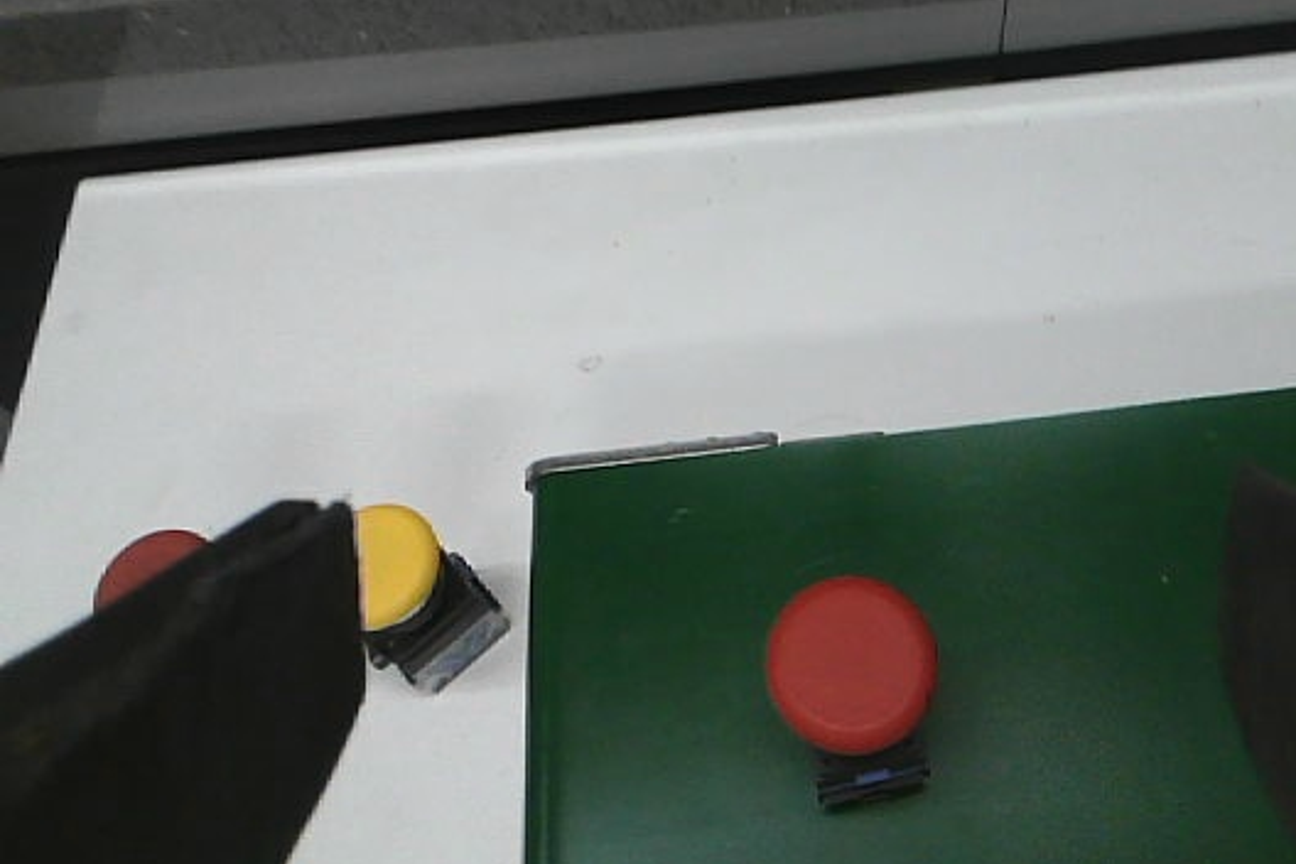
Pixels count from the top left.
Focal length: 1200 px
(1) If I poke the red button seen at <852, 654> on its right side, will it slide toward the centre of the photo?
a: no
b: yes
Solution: b
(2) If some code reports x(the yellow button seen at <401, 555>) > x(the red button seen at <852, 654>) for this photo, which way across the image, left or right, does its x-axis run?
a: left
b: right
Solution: a
